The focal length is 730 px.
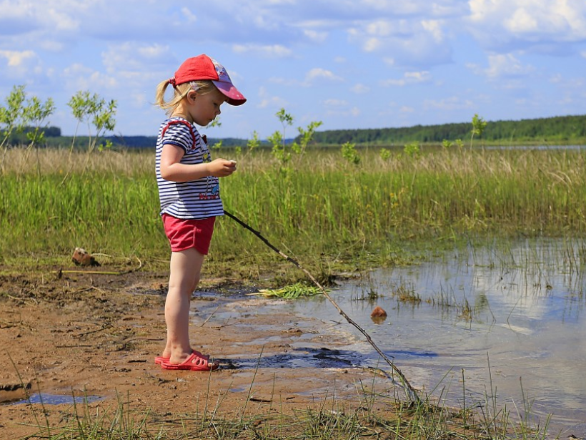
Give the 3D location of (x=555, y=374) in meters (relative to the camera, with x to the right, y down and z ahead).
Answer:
(1.49, 0.87, 4.13)

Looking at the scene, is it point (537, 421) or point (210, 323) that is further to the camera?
point (210, 323)

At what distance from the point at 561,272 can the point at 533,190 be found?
4485 mm

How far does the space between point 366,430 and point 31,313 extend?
3.46 meters

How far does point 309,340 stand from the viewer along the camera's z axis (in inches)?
194

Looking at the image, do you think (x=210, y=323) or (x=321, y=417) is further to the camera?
(x=210, y=323)

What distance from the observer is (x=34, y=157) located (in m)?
18.4

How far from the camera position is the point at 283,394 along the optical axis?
3.63 meters

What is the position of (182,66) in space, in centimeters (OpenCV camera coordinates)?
(-65, -91, 429)

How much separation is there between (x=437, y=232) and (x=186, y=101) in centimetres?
647

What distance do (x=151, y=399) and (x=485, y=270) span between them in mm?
4851

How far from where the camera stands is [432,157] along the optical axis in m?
14.7

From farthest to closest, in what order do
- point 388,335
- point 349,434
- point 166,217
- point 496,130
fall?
1. point 496,130
2. point 388,335
3. point 166,217
4. point 349,434

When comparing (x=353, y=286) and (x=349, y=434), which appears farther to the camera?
(x=353, y=286)

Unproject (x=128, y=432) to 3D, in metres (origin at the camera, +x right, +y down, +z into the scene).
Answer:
(-0.63, 0.81, 2.77)

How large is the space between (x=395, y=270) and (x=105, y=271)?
9.93ft

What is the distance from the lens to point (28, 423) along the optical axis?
315cm

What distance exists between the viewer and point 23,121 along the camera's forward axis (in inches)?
453

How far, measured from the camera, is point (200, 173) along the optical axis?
3.99 meters

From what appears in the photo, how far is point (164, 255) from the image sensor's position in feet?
27.5

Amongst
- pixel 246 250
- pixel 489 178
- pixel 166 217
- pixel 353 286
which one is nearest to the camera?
pixel 166 217

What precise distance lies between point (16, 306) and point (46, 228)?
4.06 meters

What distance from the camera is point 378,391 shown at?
3.72m
